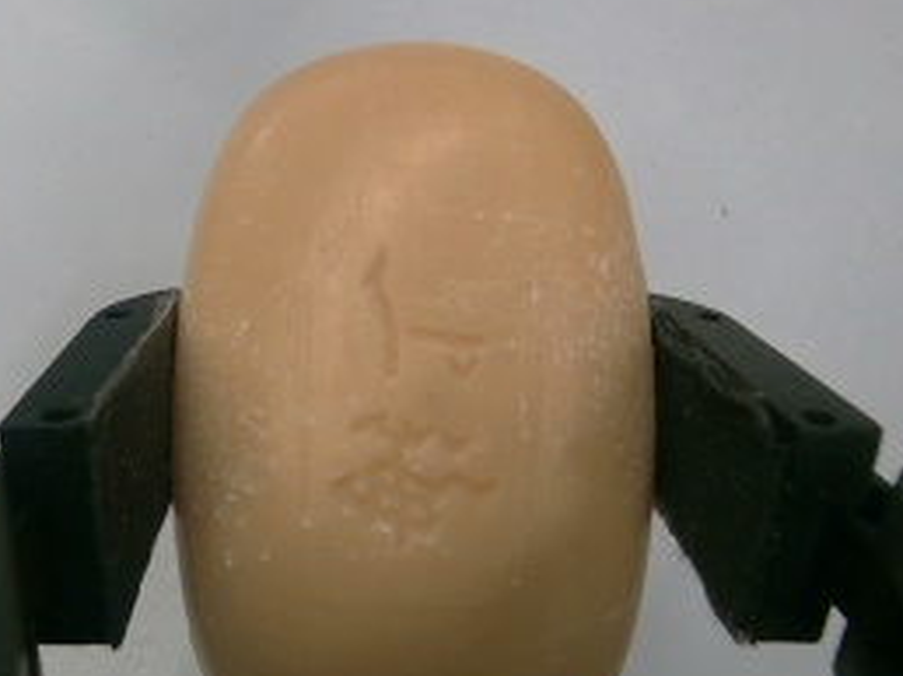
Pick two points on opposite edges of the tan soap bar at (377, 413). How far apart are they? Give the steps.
Physical size ~ 5.8 cm
Edge pixels: (176, 413), (652, 413)
Size in the image = 652 - 176 = 476 px
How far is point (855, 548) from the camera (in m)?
0.073
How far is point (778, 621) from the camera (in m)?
0.078
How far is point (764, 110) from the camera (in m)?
0.184
